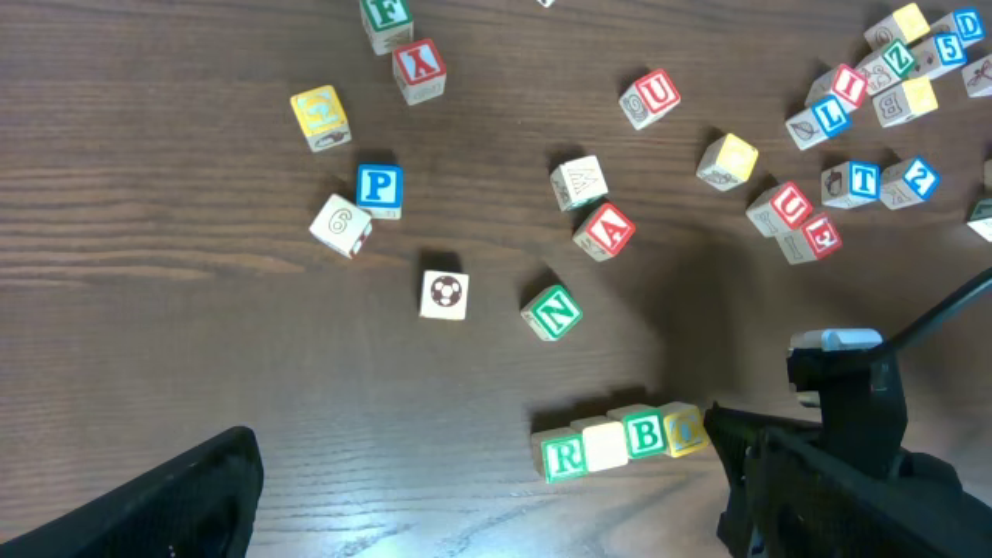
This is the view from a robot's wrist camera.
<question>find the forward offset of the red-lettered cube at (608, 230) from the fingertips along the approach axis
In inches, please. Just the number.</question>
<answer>10.8</answer>
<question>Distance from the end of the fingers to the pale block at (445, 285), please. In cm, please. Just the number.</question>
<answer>24.9</answer>
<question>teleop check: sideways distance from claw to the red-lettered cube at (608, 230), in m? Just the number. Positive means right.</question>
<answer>0.079</answer>
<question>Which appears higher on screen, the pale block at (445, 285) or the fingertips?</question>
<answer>the pale block at (445, 285)</answer>
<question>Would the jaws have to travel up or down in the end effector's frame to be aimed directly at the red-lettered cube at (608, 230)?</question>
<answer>down</answer>
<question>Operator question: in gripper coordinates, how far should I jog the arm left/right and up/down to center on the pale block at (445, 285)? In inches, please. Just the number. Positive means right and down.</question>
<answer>-1.4, 3.2</answer>
